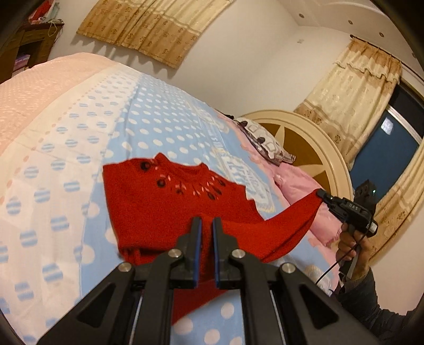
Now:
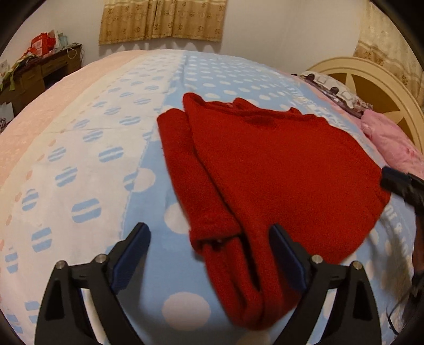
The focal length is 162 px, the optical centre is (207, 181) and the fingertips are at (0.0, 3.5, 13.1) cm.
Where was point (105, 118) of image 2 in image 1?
[66, 149]
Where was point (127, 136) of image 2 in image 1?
[81, 174]
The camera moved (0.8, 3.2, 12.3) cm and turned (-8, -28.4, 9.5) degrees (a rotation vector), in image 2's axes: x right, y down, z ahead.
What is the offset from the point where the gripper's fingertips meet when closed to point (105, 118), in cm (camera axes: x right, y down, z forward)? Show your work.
Match in image 1: (66, 149)
Lens distortion: too large to triangulate
Estimated depth ≈ 20.2 cm
Right of the camera ≈ -15.9 cm
Down from the camera ≈ -9.8 cm
From the fingertips = (right, down, depth) - fingertips = (-15.9, -9.8, 20.2) - (0.0, 3.5, 13.1) = (-15.9, -13.3, 7.1) cm
Between the fingers? no
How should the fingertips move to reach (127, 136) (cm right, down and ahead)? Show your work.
Match in image 1: (81, 174)
Lens distortion: too large to triangulate
Estimated depth ≈ 18.0 cm
Right of the camera ≈ -10.0 cm
Down from the camera ≈ -5.6 cm
From the fingertips = (right, down, depth) - fingertips = (-10.0, -5.6, 18.0) - (0.0, 3.5, 13.1) = (-10.0, -9.1, 4.9) cm
Between the fingers? no
